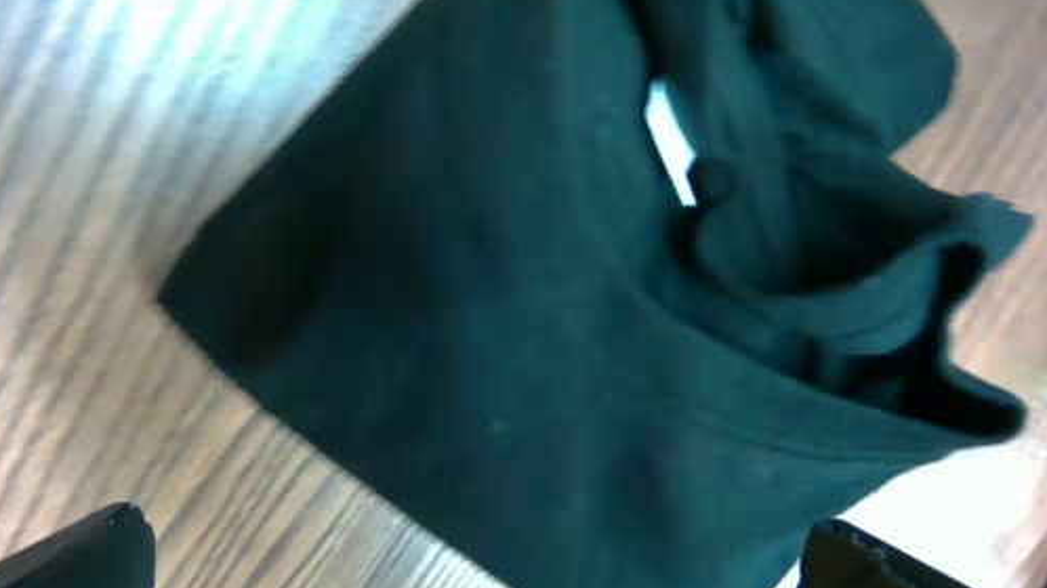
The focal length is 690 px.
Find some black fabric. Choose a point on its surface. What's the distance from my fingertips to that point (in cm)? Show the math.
Where the fingertips would meet: at (472, 543), depth ~ 9.5 cm
Black fabric: at (619, 374), depth ~ 14.9 cm
Forward = object depth - fingertip depth = 14.9 - 9.5 = 5.4 cm
Right of the fingertips ~ 3.1 cm
Down from the fingertips ~ -1.8 cm
Straight-line distance = sqrt(forward**2 + right**2 + down**2) = sqrt(5.4**2 + 3.1**2 + (-1.8)**2) = 6.5 cm
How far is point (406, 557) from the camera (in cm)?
23.0
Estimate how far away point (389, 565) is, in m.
0.229
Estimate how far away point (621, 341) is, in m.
0.146
